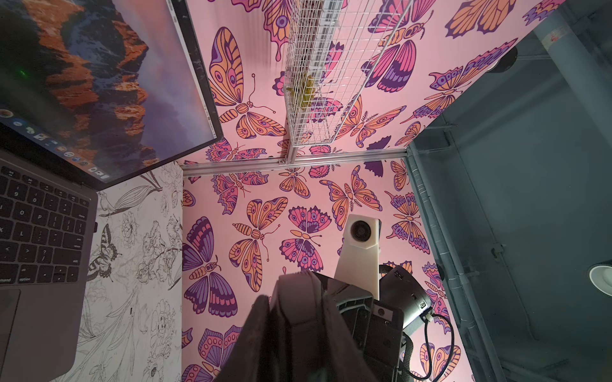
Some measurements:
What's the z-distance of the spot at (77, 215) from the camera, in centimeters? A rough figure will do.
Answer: 28 cm
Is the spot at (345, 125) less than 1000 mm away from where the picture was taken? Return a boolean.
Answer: true
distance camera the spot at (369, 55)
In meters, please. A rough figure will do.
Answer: 0.50 m
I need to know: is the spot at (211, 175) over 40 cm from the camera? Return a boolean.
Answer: true
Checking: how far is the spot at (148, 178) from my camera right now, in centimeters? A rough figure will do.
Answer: 51 cm
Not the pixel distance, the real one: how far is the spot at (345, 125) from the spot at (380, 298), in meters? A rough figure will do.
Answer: 0.57 m
